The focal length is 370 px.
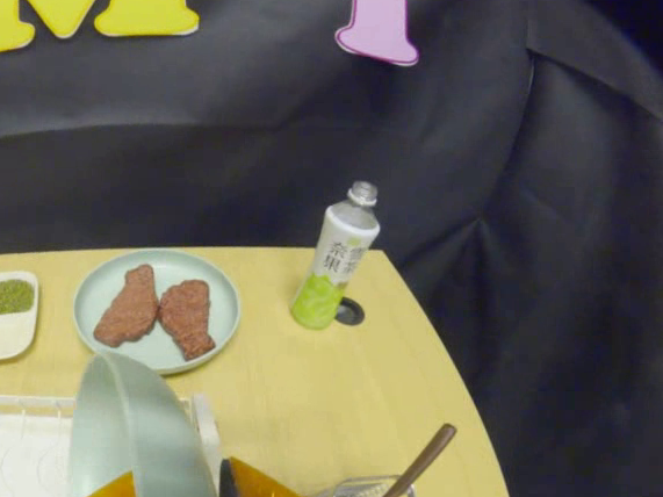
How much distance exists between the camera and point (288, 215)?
708 millimetres

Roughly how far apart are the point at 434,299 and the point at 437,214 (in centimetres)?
32.6

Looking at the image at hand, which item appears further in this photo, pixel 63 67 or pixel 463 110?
pixel 463 110

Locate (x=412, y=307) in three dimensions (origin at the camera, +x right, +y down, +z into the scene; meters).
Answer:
(0.136, 0.100, 0.595)

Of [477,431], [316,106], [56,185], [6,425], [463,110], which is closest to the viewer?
[6,425]

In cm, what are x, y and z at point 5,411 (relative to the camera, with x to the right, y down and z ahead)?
(-29.9, 17.2, 21.9)

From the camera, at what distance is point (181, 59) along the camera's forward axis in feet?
1.50

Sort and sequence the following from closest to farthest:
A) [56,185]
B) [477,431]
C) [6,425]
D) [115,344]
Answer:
[6,425] < [115,344] < [477,431] < [56,185]

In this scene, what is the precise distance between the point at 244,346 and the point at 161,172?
35.1 cm

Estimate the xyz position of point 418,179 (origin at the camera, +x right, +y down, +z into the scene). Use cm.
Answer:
(19.6, -17.2, 77.9)

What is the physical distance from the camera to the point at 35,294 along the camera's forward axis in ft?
1.19

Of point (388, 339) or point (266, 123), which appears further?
point (266, 123)

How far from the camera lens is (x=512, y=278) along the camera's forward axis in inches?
32.45

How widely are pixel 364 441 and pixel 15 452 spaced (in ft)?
1.18

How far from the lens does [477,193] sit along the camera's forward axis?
85.7cm

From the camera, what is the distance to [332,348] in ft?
1.51

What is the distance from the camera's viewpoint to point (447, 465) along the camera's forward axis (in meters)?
0.36

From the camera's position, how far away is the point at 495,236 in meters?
0.88

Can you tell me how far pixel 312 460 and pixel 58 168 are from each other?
0.58 m

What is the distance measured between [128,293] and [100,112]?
1.047ft

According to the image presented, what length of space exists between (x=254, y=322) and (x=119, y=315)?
171 millimetres

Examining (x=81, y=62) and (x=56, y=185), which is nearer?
(x=81, y=62)

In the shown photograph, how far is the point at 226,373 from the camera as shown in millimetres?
377
